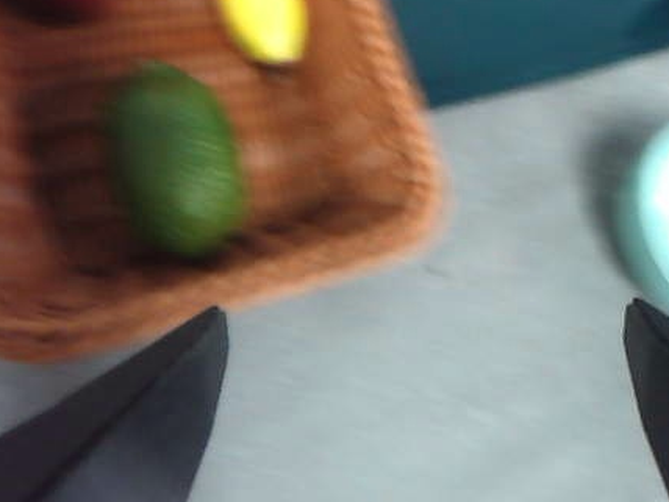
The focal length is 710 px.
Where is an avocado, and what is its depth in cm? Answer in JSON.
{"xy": [175, 160], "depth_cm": 28.8}
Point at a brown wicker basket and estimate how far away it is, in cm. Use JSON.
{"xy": [372, 169], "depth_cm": 34.4}
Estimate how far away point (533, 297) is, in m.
0.386
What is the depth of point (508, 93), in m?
0.426
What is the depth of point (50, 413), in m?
0.087
